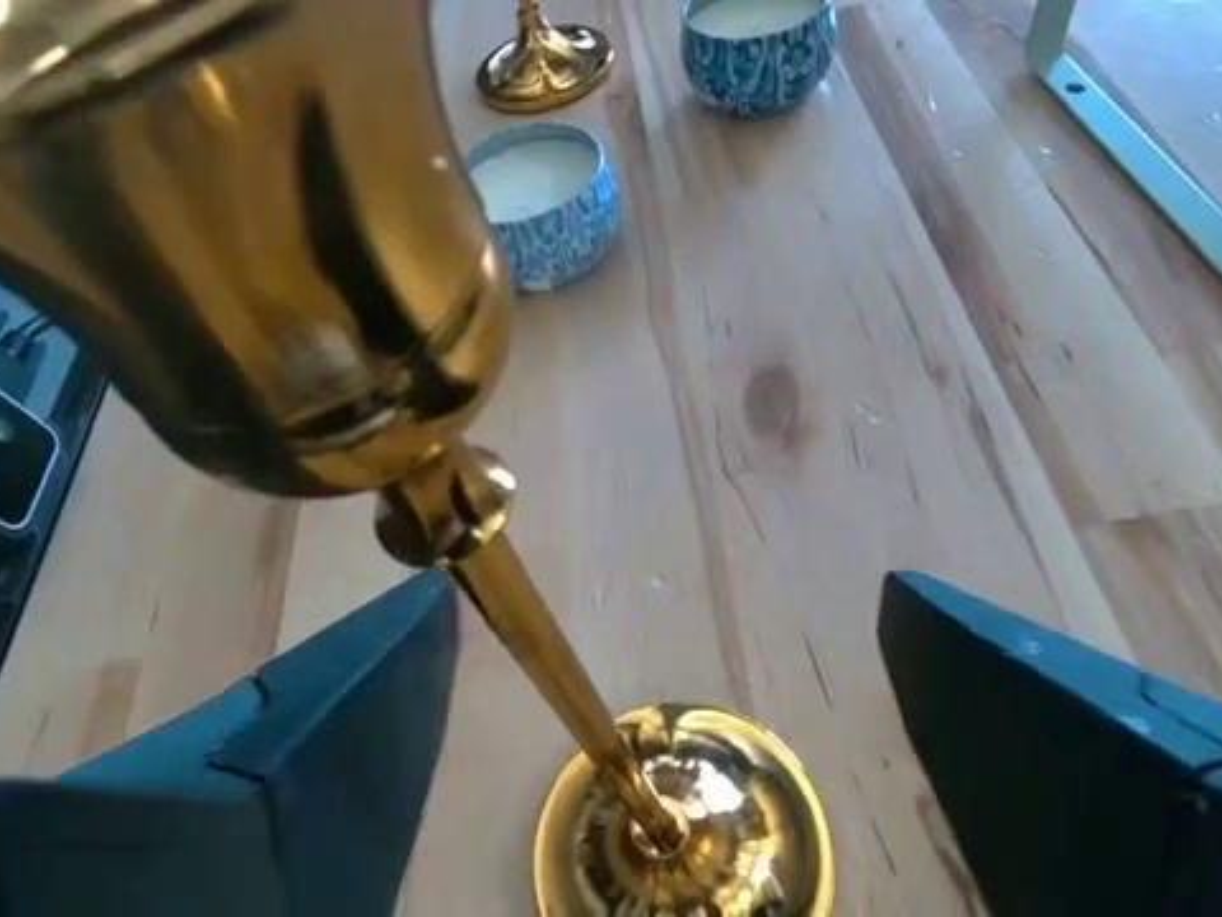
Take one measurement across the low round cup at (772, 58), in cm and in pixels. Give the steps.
True span ≈ 5.8 cm
Opposite edges: (683, 58), (831, 58)
Span in the image = 831 − 683 = 148 px
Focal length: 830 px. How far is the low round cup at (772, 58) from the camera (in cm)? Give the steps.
Distance from the camera = focal length × true span ÷ span in the image = 830 × 5.8 ÷ 148 = 32.5 cm
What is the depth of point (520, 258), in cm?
28.3
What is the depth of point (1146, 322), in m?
0.24
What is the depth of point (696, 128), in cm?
34.3
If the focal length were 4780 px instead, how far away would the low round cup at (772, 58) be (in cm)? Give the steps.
Distance from the camera = focal length × true span ÷ span in the image = 4780 × 5.8 ÷ 148 = 187.3 cm
